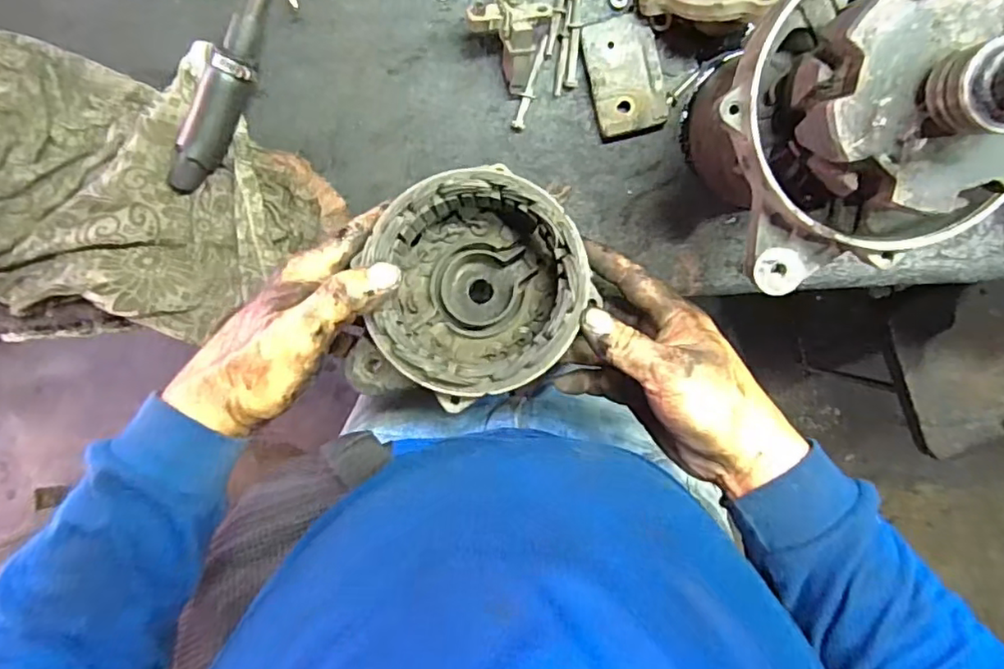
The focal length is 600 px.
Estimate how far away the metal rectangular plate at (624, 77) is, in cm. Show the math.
Opposite edges: (612, 17), (638, 134)
True span ≈ 8.4 cm
Span in pixels = √((638 - 612)² + (134 - 17)²) = 120 px
Distance = focal length × true span / span in pixels = 600 × 8.4 / 120 = 42.0 cm
